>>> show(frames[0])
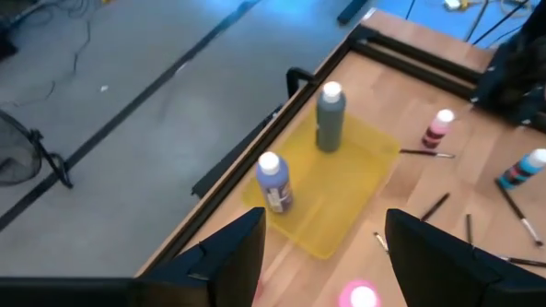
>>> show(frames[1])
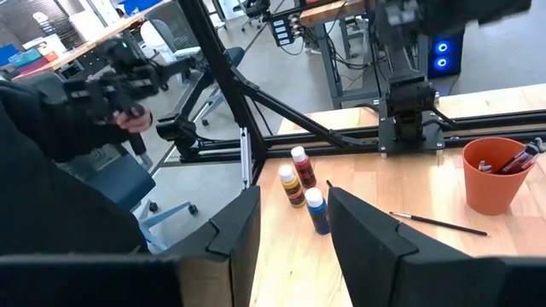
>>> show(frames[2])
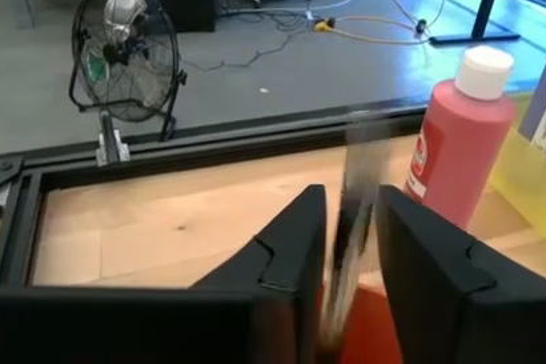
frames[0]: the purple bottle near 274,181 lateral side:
left
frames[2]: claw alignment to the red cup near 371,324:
1.5 cm right, then 7.8 cm down
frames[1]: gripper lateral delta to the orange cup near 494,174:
30.1 cm right
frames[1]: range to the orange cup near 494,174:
38.4 cm
